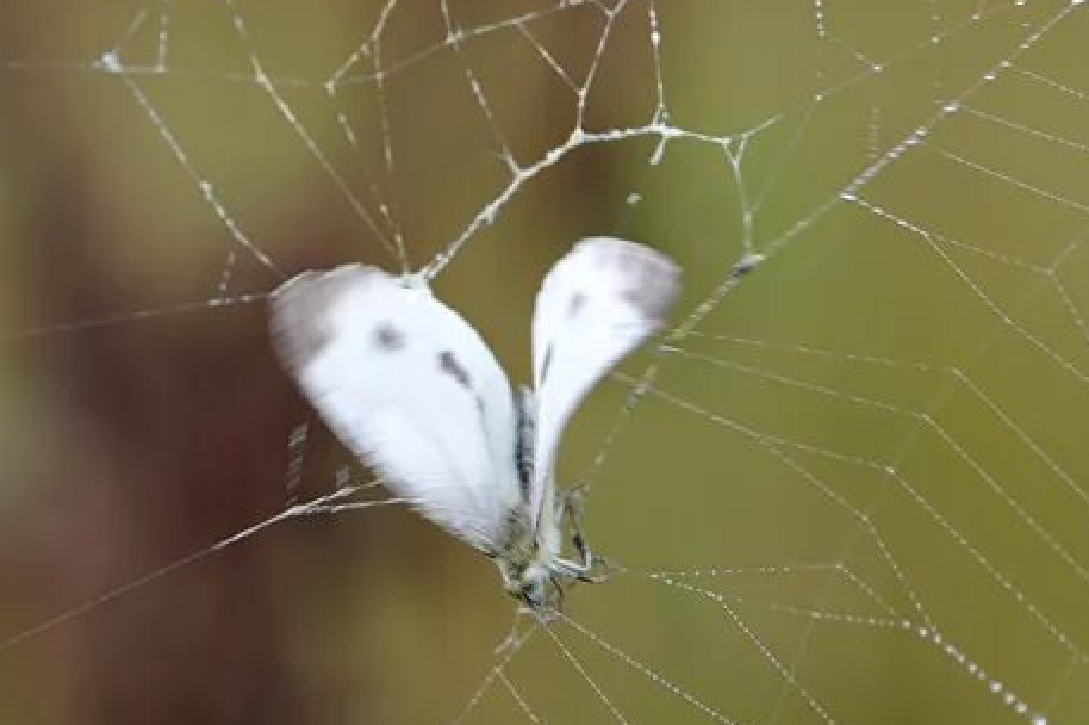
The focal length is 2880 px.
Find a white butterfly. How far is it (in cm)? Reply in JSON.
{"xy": [468, 397], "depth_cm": 19.1}
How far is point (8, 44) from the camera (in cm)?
22.5
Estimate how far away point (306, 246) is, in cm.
22.1
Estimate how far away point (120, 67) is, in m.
0.23
